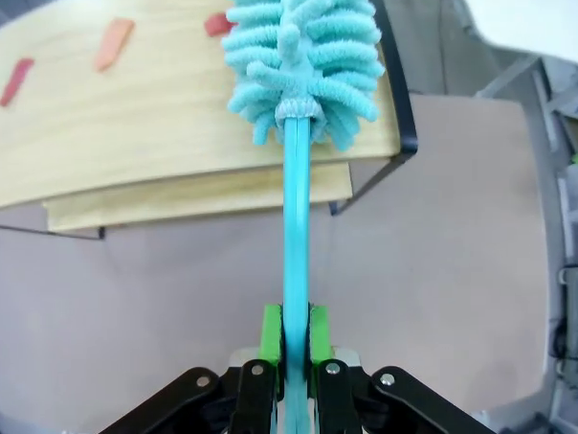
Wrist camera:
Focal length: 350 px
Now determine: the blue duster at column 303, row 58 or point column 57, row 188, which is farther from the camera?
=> point column 57, row 188
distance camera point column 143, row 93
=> about 21.6 cm
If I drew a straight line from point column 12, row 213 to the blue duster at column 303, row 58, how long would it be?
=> about 71.3 cm
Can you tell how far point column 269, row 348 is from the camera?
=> about 11.7 cm
